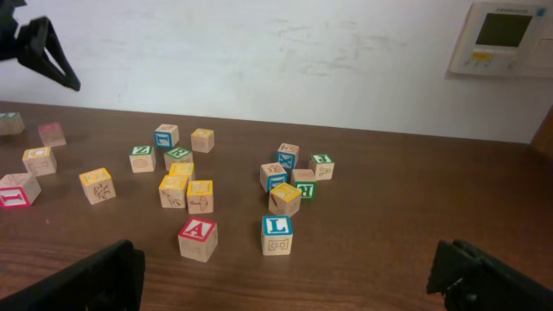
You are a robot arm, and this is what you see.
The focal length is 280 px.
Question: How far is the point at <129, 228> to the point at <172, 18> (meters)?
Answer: approx 0.409 m

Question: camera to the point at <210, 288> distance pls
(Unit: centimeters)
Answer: I'd say 26.6 cm.

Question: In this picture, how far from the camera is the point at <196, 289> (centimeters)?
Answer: It's about 26.4 cm away.

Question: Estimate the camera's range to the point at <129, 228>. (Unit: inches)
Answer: The point at <129, 228> sits about 12.8 in away.

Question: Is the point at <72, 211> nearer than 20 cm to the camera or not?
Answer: No

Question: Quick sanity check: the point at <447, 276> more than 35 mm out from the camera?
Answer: Yes

